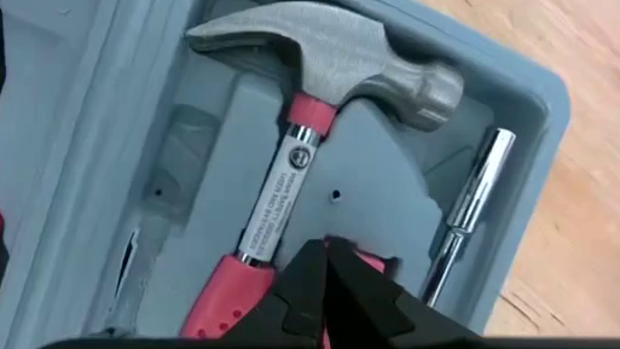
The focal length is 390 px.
1. Find the distance between the chrome socket bar seen at column 469, row 211 and the camera.
a. 11.8 centimeters
b. 6.0 centimeters
a
2. distance from the hammer seen at column 294, row 150 to the chrome socket bar seen at column 469, row 211?
a. 10.5 centimeters
b. 5.5 centimeters
c. 37.7 centimeters
d. 19.9 centimeters
b
3. At what distance from the camera does the hammer seen at column 294, row 150 appear?
a. 5.9 centimeters
b. 3.3 centimeters
c. 10.7 centimeters
c
